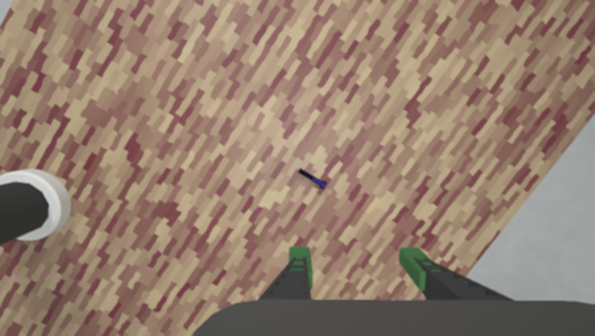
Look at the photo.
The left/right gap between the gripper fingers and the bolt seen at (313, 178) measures 0.6 cm left.
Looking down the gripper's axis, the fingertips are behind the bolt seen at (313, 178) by 23.3 cm.
